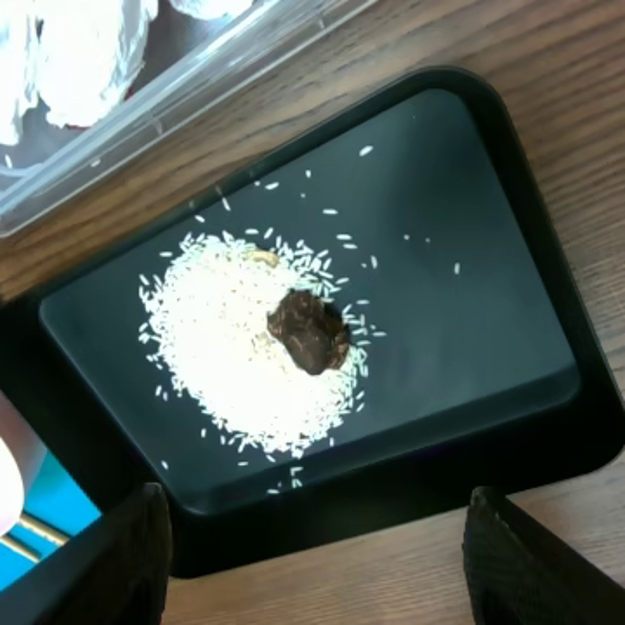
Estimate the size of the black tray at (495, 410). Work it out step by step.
True span ~ 27.4 cm
Edge pixels: (53, 450), (558, 250)
Span in pixels = sqrt((558 - 53)**2 + (450 - 250)**2) = 543 px
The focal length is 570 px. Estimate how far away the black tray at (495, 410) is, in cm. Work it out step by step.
Distance = focal length * true span / span in pixels = 570 * 27.4 / 543 = 28.8 cm
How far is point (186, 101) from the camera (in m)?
0.246
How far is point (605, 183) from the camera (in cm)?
23.4
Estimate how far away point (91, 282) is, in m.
0.297
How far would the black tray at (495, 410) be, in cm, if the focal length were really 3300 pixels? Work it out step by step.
Distance = focal length * true span / span in pixels = 3300 * 27.4 / 543 = 166.5 cm
